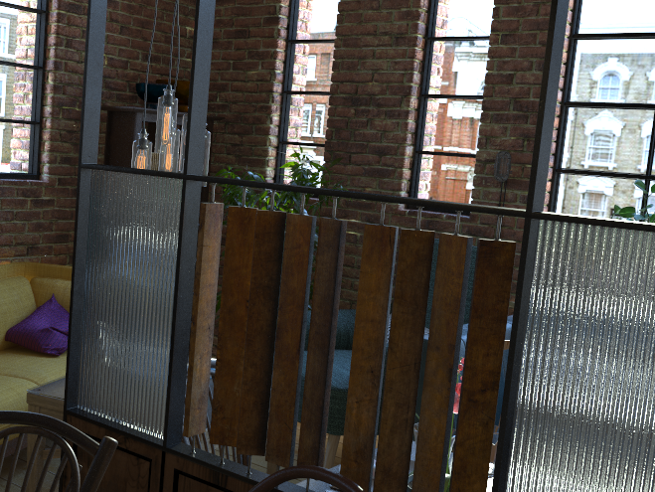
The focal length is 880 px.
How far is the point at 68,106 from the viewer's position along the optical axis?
486 cm

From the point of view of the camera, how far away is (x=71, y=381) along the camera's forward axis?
6.74 ft

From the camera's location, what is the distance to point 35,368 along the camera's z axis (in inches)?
156

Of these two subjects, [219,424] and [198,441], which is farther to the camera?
[198,441]

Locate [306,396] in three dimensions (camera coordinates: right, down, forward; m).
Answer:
(-0.04, 0.29, 1.70)

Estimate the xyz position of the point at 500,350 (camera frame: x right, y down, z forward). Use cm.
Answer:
(28, 17, 151)

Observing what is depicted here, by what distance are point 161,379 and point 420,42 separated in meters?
3.40

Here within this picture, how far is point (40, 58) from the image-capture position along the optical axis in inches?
188

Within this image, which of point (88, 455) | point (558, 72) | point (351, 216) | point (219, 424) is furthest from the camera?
point (351, 216)

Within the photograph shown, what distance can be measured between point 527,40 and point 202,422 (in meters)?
3.26

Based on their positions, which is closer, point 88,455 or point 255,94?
point 88,455

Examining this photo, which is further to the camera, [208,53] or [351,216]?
[351,216]

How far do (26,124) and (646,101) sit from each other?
3.25 metres

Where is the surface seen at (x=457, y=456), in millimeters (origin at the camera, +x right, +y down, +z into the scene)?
(217, 356, 1523)

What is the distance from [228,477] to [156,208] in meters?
0.60

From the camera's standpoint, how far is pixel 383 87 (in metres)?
4.96

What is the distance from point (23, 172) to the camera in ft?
15.8

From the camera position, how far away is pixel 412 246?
1.56 m

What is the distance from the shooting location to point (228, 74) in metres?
5.54

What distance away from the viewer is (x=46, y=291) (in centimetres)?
460

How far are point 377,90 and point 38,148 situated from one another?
1942 millimetres

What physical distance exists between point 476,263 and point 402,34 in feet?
11.8

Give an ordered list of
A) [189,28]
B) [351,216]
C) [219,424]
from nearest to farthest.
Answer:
[219,424] < [351,216] < [189,28]
